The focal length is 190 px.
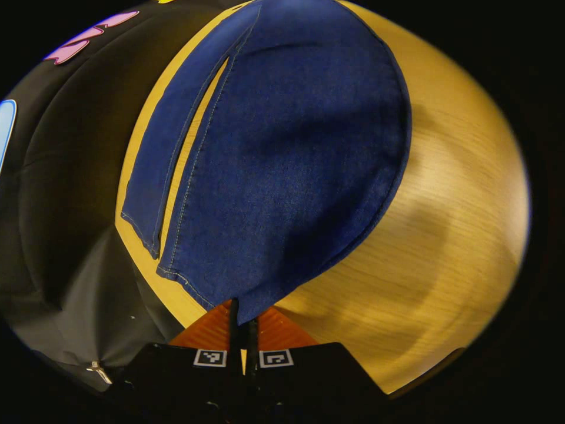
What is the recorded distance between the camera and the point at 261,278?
12.4 cm

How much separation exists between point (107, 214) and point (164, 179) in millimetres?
317

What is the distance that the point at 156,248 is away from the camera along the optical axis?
0.707 ft

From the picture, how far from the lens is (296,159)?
11.3cm

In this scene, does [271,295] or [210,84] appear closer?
[271,295]

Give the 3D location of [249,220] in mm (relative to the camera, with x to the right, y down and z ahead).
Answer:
(-23, 7, 131)

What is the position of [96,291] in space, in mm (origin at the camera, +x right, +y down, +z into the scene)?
(-427, 222, 240)

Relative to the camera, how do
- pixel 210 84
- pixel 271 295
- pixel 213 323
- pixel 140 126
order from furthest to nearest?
pixel 140 126 → pixel 210 84 → pixel 271 295 → pixel 213 323

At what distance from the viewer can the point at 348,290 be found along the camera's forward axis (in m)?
0.10

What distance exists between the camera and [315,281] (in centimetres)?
10.8

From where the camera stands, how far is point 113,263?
30.9cm

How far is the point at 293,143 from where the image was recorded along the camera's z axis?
0.374 feet

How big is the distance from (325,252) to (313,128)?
8.5 centimetres

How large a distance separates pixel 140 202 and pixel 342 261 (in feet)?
1.01

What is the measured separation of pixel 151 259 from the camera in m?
0.23

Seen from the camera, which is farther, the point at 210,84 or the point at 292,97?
the point at 210,84

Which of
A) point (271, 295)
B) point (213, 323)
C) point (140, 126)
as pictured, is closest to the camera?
point (213, 323)

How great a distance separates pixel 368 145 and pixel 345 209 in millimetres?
43

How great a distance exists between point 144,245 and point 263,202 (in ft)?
0.79

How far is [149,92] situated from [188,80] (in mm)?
242

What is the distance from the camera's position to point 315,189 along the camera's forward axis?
4.26 inches

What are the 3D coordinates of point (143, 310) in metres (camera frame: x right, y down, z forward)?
(-0.301, 0.260, 0.285)

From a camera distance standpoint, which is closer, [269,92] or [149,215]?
[269,92]
